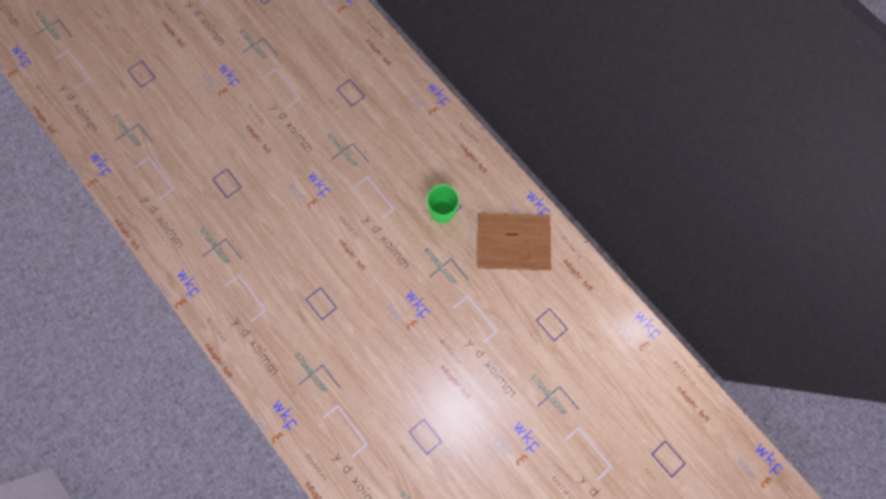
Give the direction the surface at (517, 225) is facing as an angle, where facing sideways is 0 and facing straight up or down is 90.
90°.

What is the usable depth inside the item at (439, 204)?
9 cm.

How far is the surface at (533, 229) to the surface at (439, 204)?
20 cm.

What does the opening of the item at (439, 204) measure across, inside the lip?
6 cm.

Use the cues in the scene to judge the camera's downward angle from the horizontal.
79°.

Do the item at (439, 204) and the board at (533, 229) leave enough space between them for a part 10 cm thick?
No.

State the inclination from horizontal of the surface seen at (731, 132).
90°.

